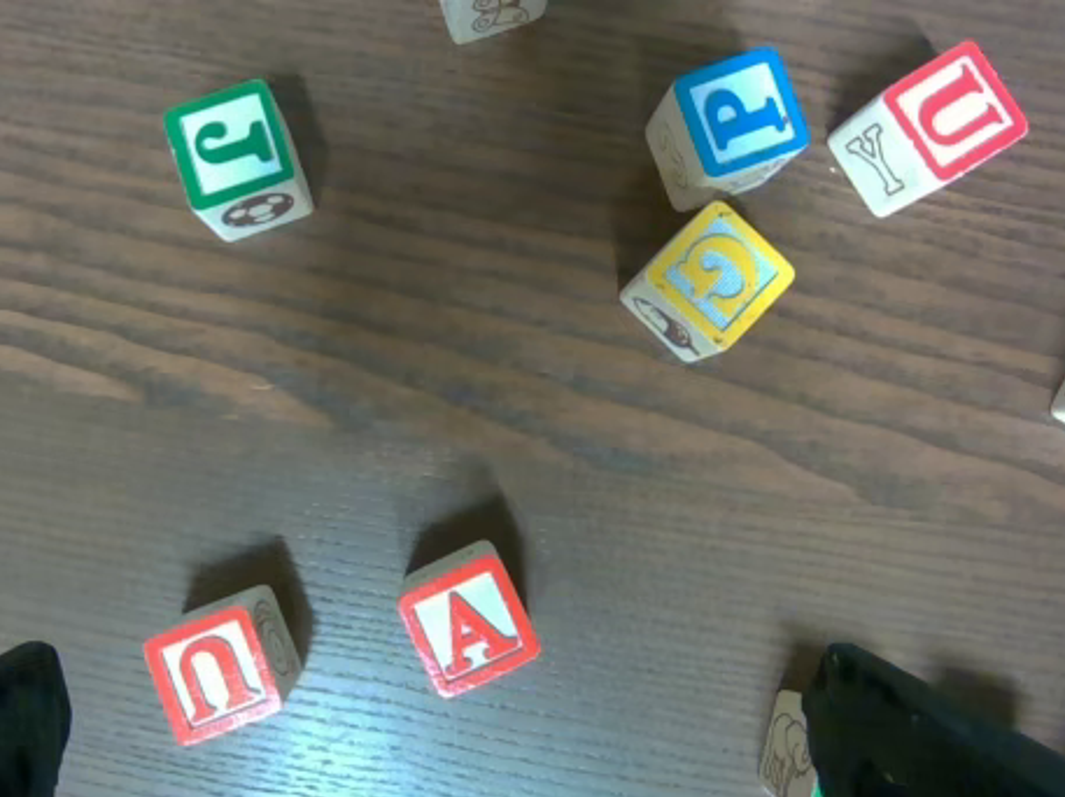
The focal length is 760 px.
[request] If a tool sweeps the wooden cube at pixel (224, 660) leftward in the camera image, does the wooden cube at pixel (224, 660) get closer to the block at pixel (944, 120)?
[reply] no
[request] If a scanner bar swept this photo starting at its right side, which would it pass over later, the block at pixel (944, 120) or the wooden cube at pixel (224, 660)?
[reply] the wooden cube
[request] If y grows downward from the top of the photo, does the block at pixel (944, 120) have a bigger y than the wooden cube at pixel (224, 660)?
[reply] no
